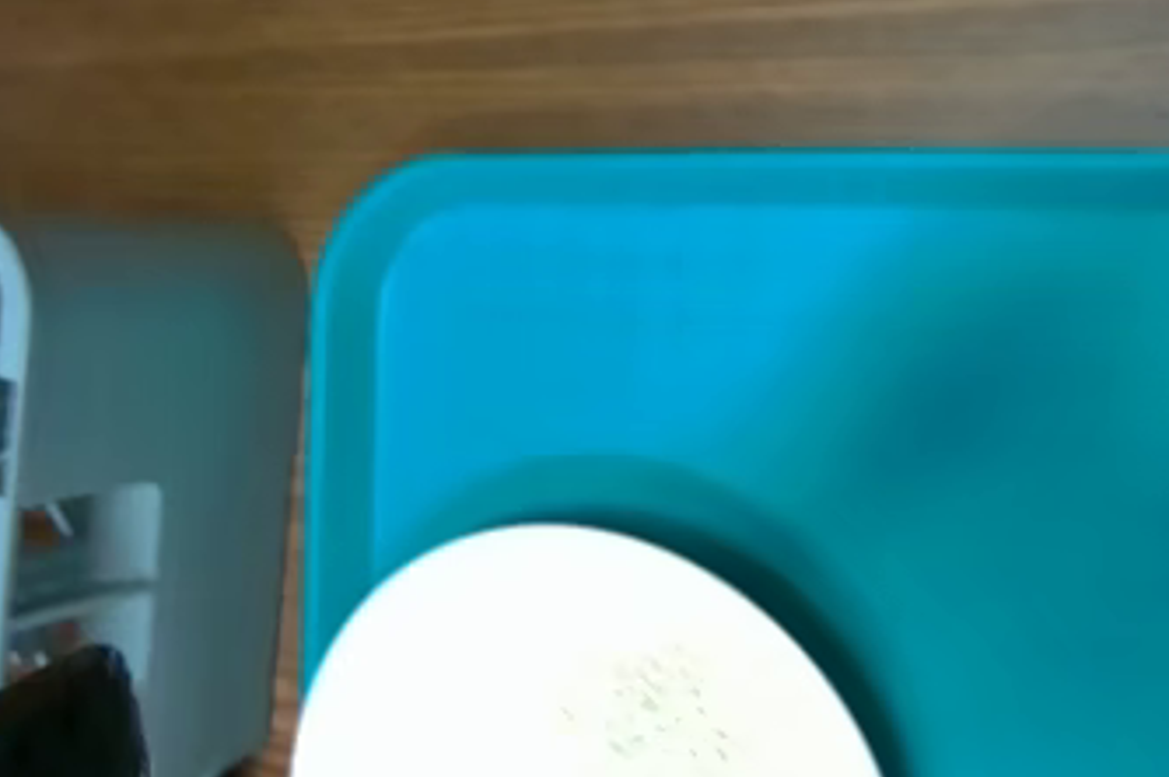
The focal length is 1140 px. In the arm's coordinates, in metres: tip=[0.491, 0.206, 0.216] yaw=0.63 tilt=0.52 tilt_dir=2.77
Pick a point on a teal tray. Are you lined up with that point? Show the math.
Teal tray: at (1013, 393)
Going straight down, the gripper lands at: (927, 427)
Offset right in the image ≈ 0.022 m
Offset up in the image ≈ 0.010 m
Image right, in the arm's axes = (cos(yaw), sin(yaw)) = (cos(0.63), sin(0.63)) = (0.808, 0.589)
Image up, in the arm's axes = (-sin(yaw), cos(yaw)) = (-0.589, 0.808)
Move = offset right × image right + offset up × image up = 0.022 × (0.808, 0.589) + 0.010 × (-0.589, 0.808) = (0.012, 0.021) m
New position = tip + move = (0.491, 0.206) + (0.012, 0.021) = (0.503, 0.227) m
Length of the move = √(0.012² + 0.021²) = 0.024 m
Lined up (within 0.02 m)? 0.024 ≥ 0.02, so no
